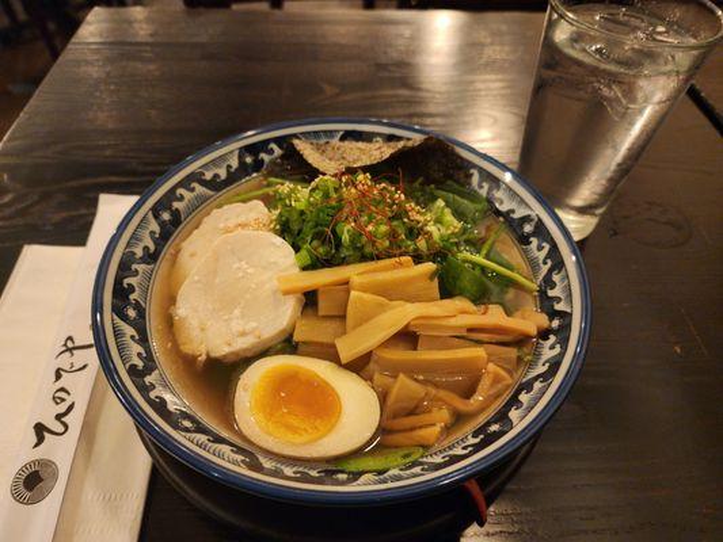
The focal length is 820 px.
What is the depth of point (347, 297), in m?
0.356
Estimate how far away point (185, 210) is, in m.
0.389
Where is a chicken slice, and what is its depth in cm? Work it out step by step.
Position in the image: (236, 298)
Opposite edges: (194, 357), (281, 239)
Span in pixels = √((281 − 194)² + (357 − 239)²) = 147 px
True span ≈ 6.6 cm
Distance = focal length × true span ÷ span in pixels = 820 × 6.6 ÷ 147 = 36.8 cm
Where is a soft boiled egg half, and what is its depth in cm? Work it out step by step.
Position in the image: (304, 407)
Opposite edges: (235, 396), (379, 419)
Span in pixels = √((379 − 235)² + (419 − 396)²) = 146 px
True span ≈ 6.0 cm
Distance = focal length × true span ÷ span in pixels = 820 × 6.0 ÷ 146 = 33.7 cm
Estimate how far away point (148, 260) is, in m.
0.363
